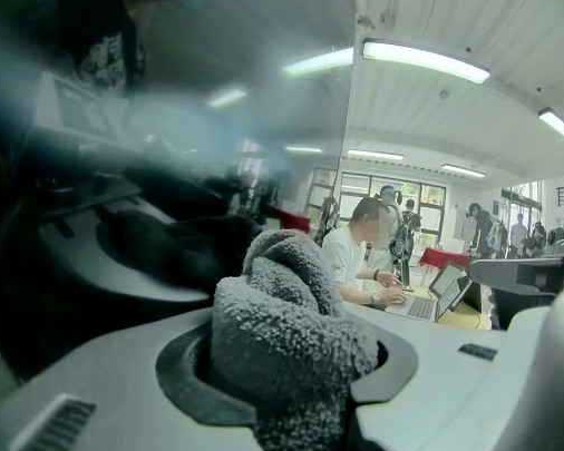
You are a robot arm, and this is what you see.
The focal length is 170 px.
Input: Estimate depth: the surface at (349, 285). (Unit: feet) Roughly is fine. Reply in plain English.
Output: Looks like 3 feet.
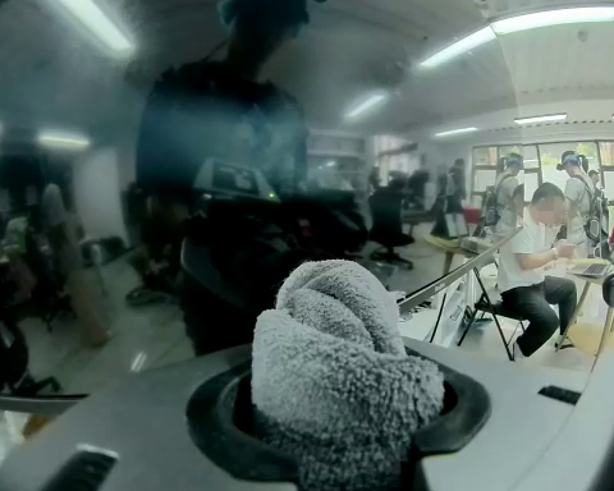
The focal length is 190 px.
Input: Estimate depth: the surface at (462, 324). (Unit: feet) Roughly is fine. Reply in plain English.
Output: Looks like 4 feet.
